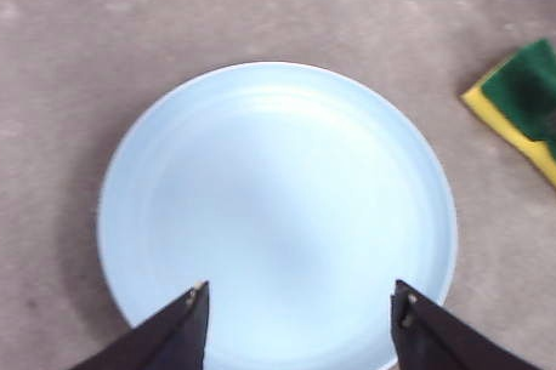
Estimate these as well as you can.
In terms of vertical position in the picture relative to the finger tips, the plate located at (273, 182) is further up.
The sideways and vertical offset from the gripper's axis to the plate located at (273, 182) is 1.6 cm left and 4.3 cm down.
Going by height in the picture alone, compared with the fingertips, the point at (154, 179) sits higher.
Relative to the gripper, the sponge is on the right.
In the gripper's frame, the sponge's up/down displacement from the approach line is 0.8 cm up.
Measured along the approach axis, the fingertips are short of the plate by 20.3 cm.
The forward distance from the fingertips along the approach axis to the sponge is 23.9 cm.
